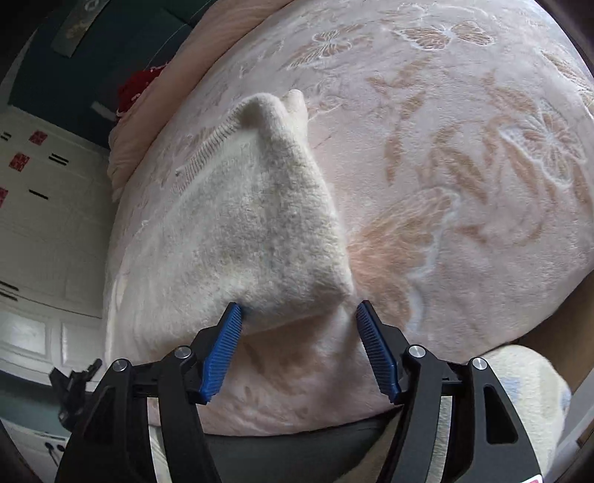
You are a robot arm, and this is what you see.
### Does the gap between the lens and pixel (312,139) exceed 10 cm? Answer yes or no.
Yes

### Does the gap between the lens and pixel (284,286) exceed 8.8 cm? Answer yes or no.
Yes

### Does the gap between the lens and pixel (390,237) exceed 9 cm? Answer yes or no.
Yes

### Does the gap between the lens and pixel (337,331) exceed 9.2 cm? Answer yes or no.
Yes

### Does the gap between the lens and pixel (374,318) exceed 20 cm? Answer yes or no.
No

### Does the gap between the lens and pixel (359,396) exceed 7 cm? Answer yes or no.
Yes

